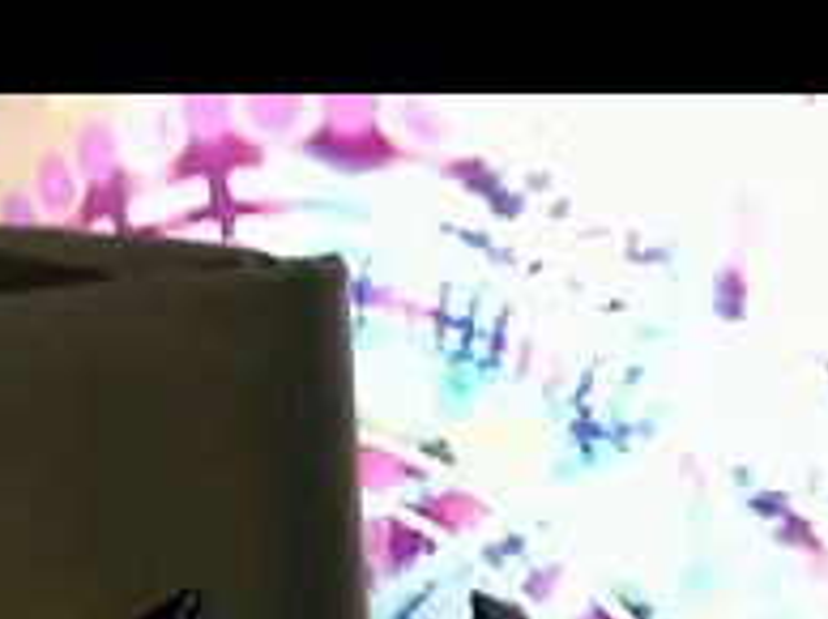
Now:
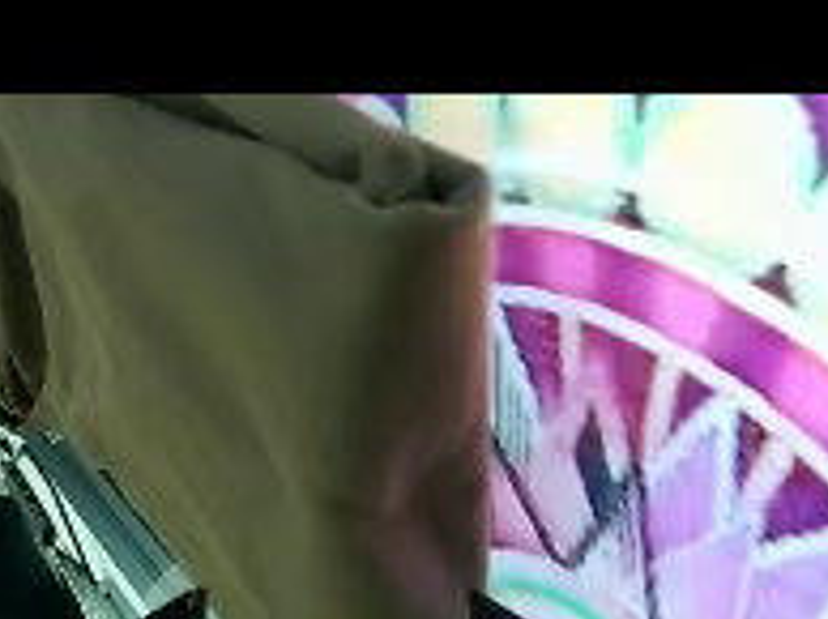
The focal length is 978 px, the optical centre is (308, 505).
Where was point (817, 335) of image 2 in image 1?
[475, 480]
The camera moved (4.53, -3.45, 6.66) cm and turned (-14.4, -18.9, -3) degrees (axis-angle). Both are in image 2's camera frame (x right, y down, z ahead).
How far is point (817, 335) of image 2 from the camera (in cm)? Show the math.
Match in image 1: (475, 480)
Lens distortion: small
Without the rotation = (475, 480) rotated by (14.4, 18.9, 3) degrees = (867, 225)
Disparity in y = 225 − 335 = -110 px
Pixels from centre = 225 − 505 = -280 px
Depth = (focal length × move down − pixels from centre × move ahead) / disparity = (978 × (-3.45) − (-280) × 6.66) / (-110) = (-3374.1 − (-1864.8)) / (-110) = -1509.3 / (-110) = 13.7 cm
